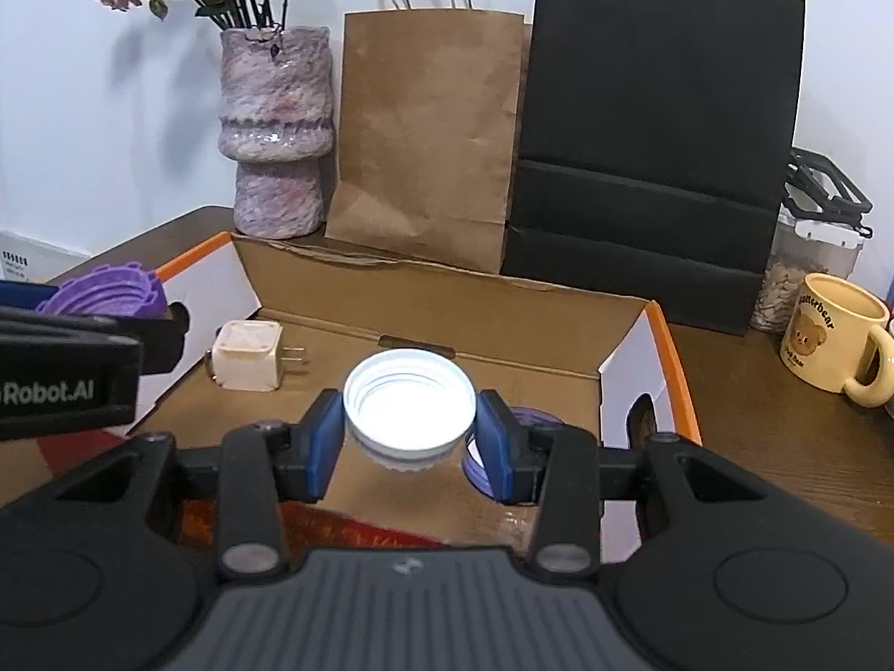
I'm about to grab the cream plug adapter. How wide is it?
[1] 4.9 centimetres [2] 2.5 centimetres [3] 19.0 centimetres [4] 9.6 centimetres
1
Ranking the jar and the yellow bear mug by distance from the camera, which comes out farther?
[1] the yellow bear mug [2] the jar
2
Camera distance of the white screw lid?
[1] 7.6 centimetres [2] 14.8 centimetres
2
